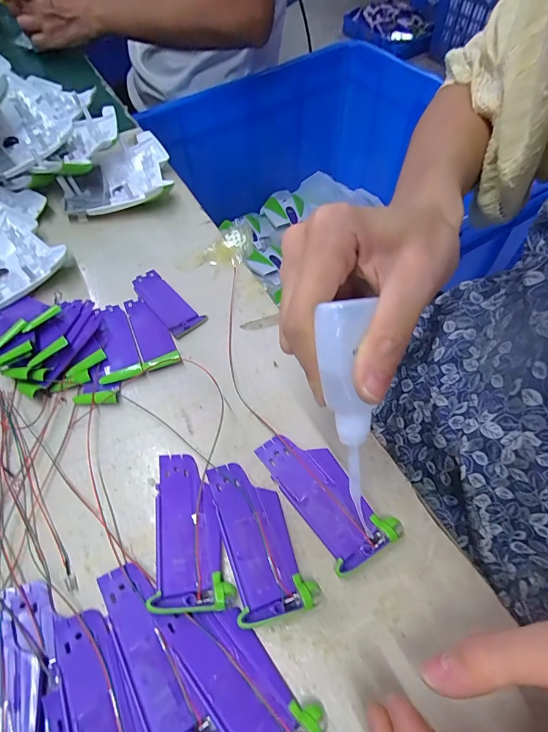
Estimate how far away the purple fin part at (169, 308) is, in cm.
30.9
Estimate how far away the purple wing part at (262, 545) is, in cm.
21.4
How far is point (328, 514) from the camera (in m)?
0.218
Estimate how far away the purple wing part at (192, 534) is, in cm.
21.5
